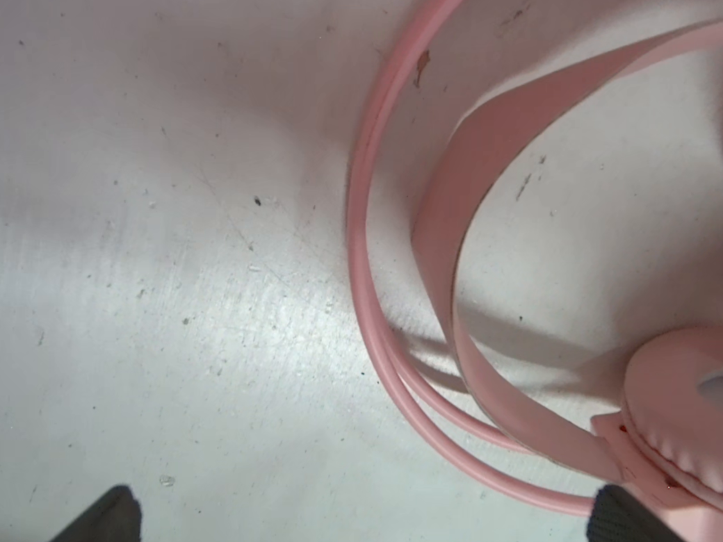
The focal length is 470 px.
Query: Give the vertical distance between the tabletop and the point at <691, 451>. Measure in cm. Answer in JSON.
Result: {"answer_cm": 5.8}
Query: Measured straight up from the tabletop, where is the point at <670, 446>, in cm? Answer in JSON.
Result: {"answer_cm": 5.2}
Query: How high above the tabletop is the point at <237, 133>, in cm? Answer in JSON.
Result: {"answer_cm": 0.0}
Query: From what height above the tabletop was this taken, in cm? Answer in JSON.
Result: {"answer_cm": 15.3}
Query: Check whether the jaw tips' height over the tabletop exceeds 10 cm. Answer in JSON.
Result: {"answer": false}
